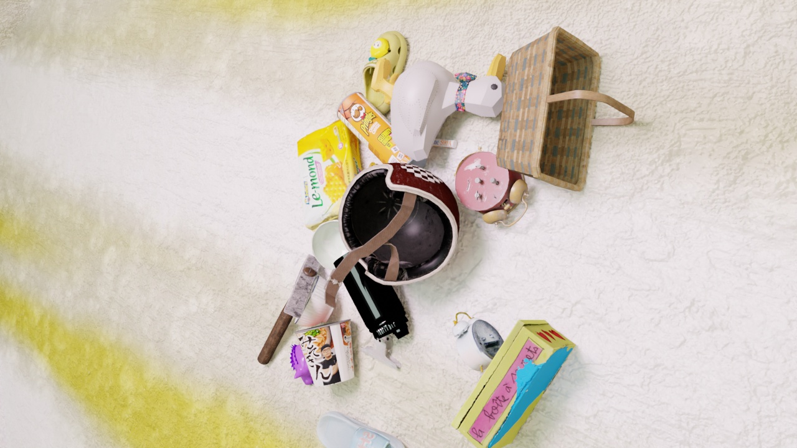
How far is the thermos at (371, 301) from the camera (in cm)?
116.7
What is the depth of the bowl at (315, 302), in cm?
127.5
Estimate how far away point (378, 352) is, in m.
1.166
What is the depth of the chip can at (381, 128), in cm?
121.0
